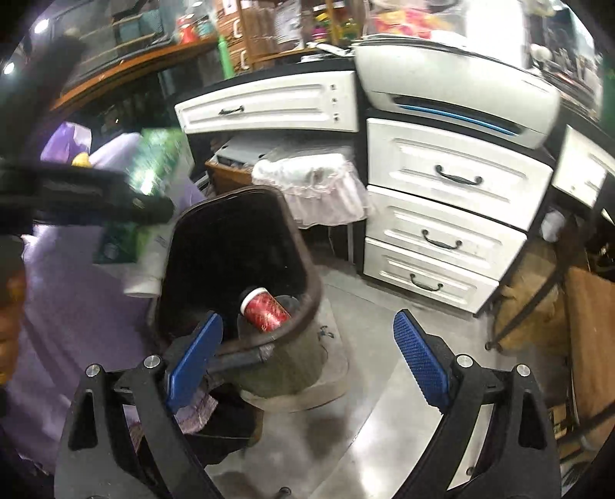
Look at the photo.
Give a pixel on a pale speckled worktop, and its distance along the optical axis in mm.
I can't tell, because I don't see any pale speckled worktop.

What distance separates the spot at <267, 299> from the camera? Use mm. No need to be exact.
Roughly 502 millimeters from the viewpoint.

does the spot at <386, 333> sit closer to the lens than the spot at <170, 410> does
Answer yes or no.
no

